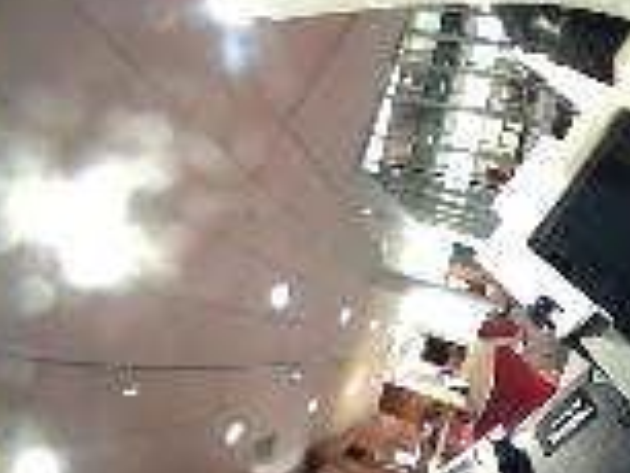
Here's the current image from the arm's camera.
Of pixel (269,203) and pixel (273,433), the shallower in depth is pixel (269,203).
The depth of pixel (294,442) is 460 centimeters.
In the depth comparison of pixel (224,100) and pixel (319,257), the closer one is pixel (224,100).
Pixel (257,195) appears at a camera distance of 304 centimeters.
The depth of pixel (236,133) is 265 centimeters.
